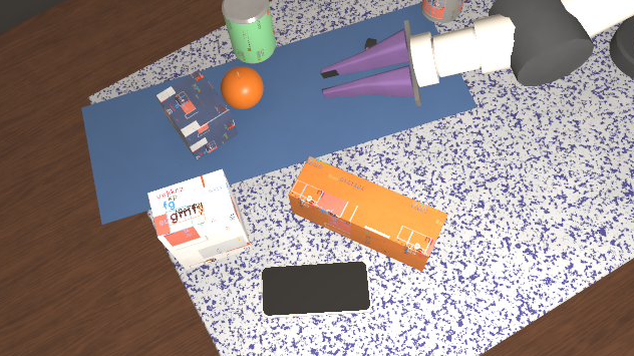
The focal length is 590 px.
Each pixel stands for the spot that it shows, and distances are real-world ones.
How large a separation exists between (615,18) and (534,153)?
0.24 metres

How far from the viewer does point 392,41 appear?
76.5cm

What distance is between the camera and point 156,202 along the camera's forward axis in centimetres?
73.1

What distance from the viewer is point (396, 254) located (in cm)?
81.6

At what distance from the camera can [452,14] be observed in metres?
0.98

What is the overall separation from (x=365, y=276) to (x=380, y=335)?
0.268ft

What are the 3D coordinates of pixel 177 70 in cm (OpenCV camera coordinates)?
(-24.0, -18.4, 99.4)

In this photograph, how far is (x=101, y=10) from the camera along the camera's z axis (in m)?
2.04

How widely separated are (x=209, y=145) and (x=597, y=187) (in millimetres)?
571

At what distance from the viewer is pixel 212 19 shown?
1992 mm

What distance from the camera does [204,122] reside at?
0.86m

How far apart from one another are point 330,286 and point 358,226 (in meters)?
0.10

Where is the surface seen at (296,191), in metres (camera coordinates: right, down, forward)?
(-0.029, 0.018, 0.812)

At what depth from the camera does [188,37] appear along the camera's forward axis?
196.6 centimetres

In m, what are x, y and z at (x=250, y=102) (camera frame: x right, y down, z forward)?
(-0.105, -0.118, 0.917)

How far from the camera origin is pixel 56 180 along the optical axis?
5.780 ft
